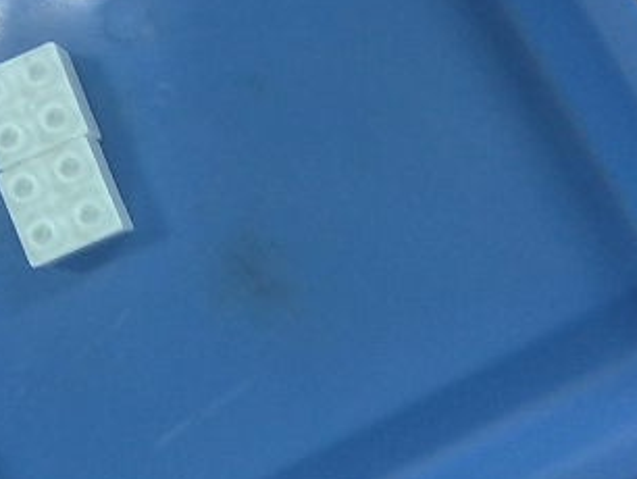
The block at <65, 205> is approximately 34 millimetres in width.
